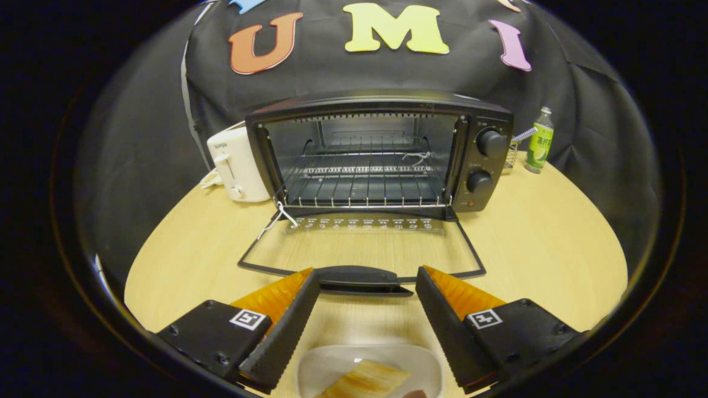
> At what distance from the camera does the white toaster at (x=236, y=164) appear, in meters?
About 0.288 m.
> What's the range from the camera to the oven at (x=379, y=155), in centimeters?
The camera is 38.9 cm from the oven at (x=379, y=155).
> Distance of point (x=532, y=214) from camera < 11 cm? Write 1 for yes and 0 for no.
0
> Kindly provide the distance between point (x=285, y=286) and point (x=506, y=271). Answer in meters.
Estimated: 0.253 m.
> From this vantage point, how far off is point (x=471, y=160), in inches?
Approximately 7.8 in.
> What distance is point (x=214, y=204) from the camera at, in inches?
Around 14.9 in.
